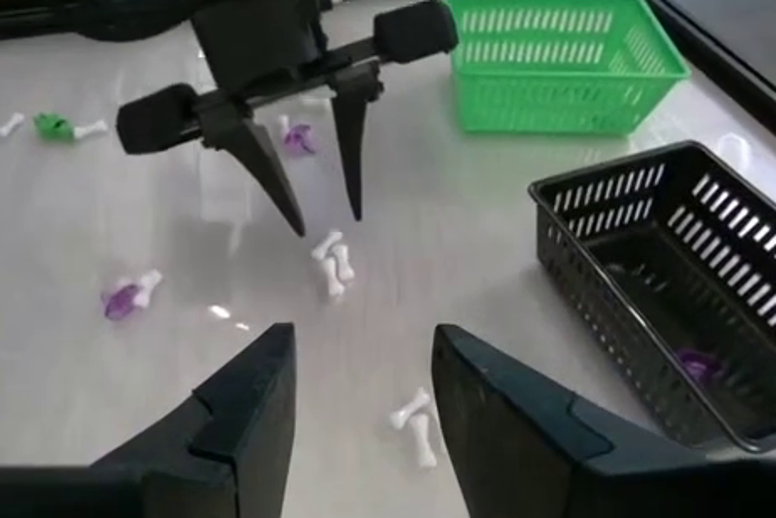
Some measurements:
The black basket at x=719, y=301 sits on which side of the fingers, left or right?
right
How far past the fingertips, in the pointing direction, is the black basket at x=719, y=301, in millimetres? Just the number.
175
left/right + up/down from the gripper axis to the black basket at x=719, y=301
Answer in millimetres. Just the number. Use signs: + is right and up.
[205, -69]
